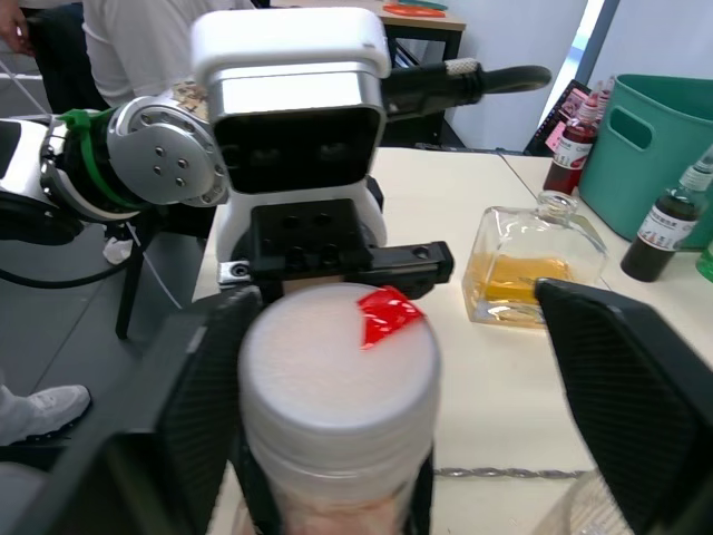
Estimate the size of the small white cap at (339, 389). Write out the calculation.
Physical size ≈ 4.2 cm
Opposite edges: (339, 284), (339, 498)
Size in pixels = 498 − 284 = 214 px
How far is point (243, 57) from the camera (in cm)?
9.5
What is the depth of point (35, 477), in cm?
36.4
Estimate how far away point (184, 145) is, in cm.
21.5
